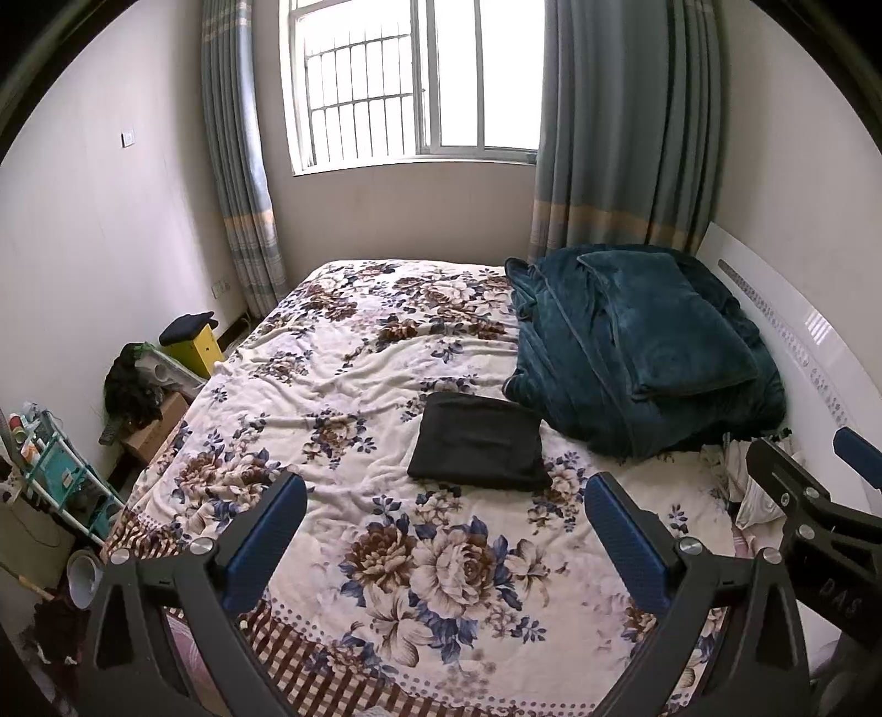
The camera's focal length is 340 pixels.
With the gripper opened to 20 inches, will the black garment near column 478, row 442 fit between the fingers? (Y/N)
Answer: Y
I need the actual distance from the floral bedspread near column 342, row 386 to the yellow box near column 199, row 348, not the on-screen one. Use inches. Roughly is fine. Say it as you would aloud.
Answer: Forty-five inches
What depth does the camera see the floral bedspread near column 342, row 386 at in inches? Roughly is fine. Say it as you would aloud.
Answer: Thirty-seven inches
